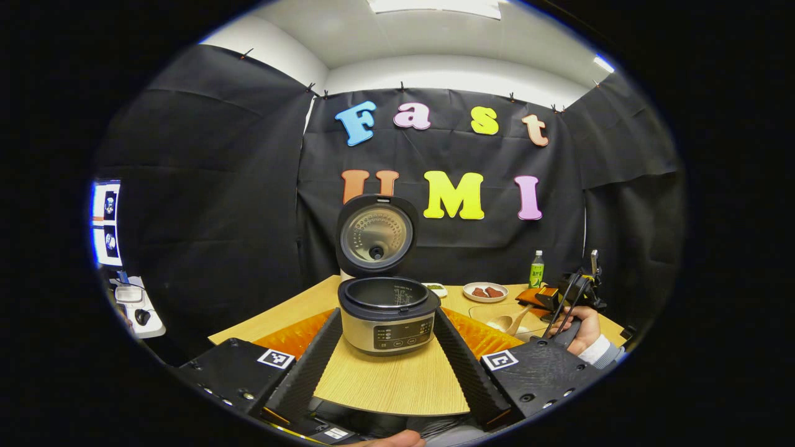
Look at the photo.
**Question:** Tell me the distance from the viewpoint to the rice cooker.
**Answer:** 321mm.

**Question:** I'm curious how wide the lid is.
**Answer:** 203mm.

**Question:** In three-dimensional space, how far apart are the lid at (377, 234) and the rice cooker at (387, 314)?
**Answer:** 246mm.

